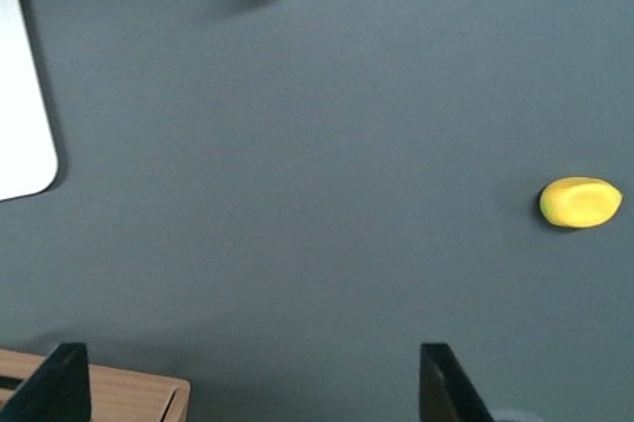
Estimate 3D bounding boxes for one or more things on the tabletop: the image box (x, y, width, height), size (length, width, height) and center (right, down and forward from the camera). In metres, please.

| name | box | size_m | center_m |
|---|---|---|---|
| yellow lemon | [540, 177, 82, 52] | [0.072, 0.051, 0.064] | [0.279, -0.012, 0.636] |

